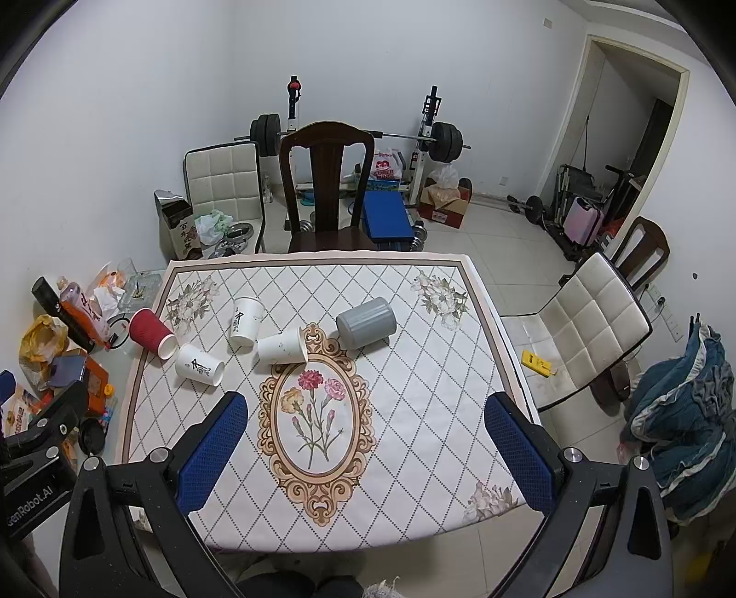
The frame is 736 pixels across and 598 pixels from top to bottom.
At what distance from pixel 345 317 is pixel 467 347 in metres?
0.286

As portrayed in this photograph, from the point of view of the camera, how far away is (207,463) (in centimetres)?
7.6

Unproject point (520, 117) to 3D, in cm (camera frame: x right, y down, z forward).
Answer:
(140.8, -177.8, 182.8)

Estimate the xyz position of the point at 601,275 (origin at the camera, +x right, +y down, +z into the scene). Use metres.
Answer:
(0.879, -0.138, 0.776)

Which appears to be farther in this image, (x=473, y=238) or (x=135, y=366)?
(x=473, y=238)

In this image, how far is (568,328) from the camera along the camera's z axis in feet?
3.035

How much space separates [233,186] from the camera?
1196 mm

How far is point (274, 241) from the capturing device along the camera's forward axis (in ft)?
6.085

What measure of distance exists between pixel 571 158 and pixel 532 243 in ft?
3.874

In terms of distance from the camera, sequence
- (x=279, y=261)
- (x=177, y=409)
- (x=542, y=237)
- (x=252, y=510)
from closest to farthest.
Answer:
1. (x=252, y=510)
2. (x=177, y=409)
3. (x=279, y=261)
4. (x=542, y=237)

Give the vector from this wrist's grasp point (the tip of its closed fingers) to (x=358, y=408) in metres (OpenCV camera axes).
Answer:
(-0.015, 0.140, 0.375)

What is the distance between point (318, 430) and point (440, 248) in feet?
5.822

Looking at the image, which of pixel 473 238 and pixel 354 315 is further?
pixel 473 238

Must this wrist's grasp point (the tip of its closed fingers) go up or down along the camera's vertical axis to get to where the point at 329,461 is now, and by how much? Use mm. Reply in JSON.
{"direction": "down", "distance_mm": 219}

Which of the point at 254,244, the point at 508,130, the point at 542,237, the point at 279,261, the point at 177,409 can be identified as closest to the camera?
the point at 177,409

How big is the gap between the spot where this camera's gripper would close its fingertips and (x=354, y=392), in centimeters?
41.1

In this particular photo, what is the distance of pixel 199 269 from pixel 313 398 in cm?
48.9

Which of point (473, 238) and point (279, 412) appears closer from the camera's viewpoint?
point (279, 412)

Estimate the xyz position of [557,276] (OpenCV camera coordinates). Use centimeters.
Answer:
(164.0, -30.9, 200.6)

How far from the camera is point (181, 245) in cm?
100.5

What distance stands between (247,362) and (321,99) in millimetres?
2044

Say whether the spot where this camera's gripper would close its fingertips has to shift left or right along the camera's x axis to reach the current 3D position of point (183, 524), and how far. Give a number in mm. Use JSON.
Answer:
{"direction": "left", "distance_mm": 44}

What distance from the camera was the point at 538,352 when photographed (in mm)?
975

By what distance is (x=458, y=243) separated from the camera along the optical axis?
2.057 metres

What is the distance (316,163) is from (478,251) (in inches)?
56.72

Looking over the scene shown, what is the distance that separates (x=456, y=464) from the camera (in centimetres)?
44.8

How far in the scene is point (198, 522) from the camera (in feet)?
1.070
